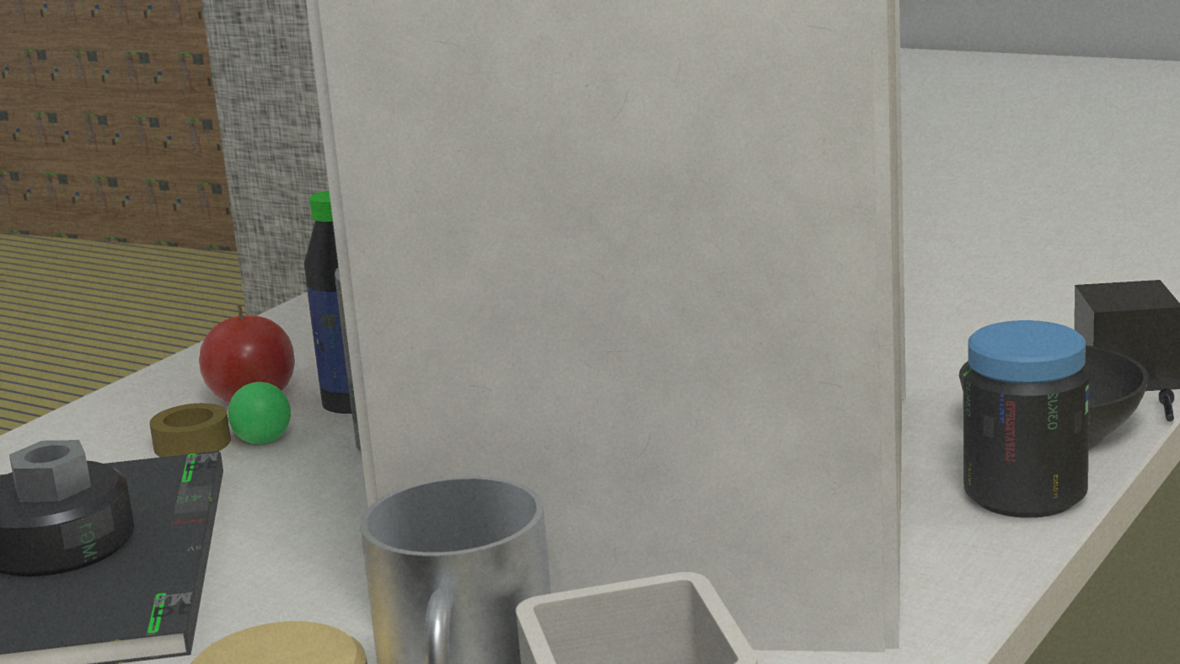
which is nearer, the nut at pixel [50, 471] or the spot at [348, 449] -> nut at pixel [50, 471]
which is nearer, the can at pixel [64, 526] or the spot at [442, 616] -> spot at [442, 616]
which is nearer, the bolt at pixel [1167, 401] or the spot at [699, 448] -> spot at [699, 448]
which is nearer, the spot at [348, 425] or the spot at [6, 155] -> spot at [348, 425]
